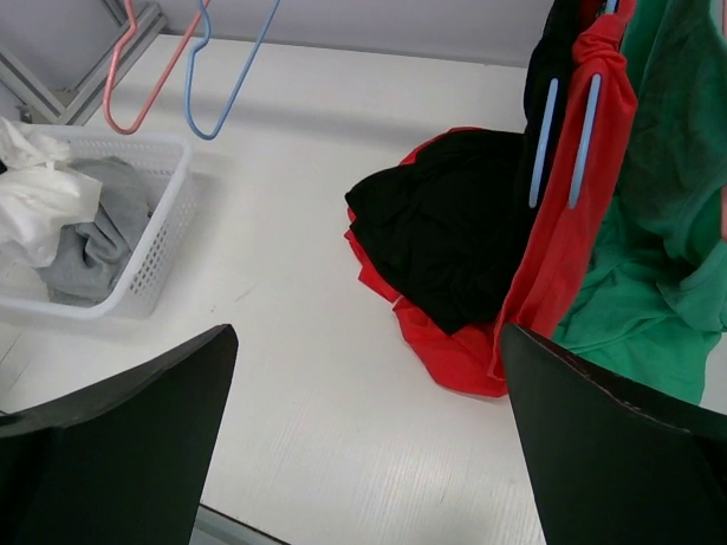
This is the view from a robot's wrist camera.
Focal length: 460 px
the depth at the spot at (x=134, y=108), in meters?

0.82 m.

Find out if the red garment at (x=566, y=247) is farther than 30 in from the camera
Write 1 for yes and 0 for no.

0

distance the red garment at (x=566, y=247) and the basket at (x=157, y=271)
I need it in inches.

19 in.

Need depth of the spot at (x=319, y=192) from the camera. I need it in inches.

26 in.

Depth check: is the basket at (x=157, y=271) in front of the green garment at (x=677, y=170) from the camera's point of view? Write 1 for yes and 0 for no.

0

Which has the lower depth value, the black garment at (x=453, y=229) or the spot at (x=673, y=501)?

The spot at (x=673, y=501).

